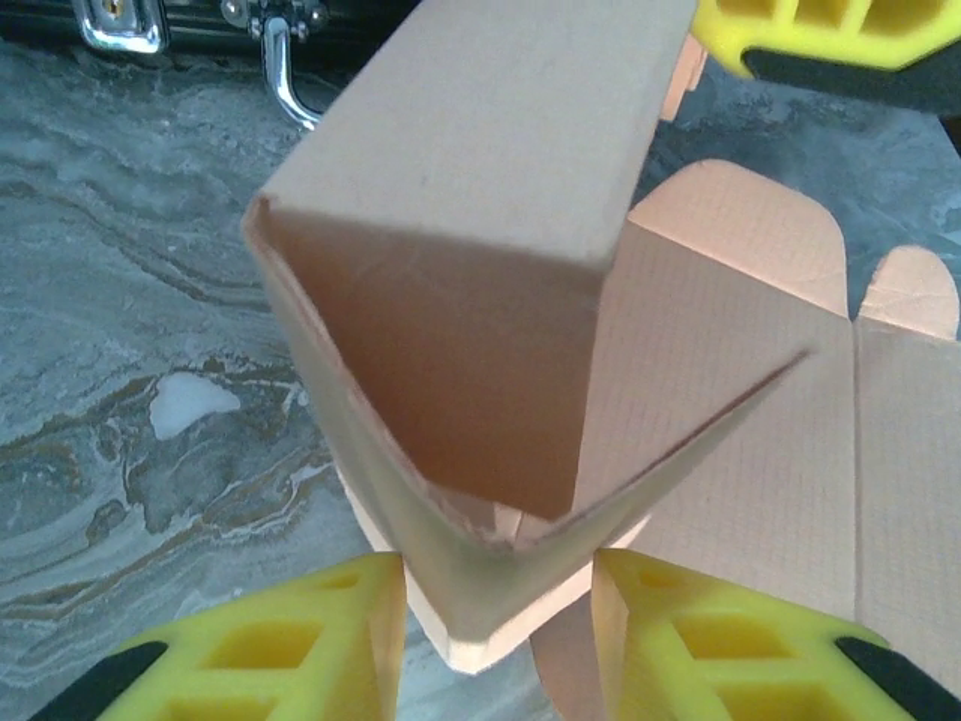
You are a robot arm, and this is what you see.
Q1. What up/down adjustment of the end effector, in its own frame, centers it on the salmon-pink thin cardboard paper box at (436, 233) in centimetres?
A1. Just 5.8 cm up.

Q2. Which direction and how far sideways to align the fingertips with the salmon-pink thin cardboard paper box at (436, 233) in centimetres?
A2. About 0.6 cm to the left, I think.

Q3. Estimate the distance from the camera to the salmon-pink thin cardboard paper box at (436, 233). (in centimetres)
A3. It's 5.6 cm away.

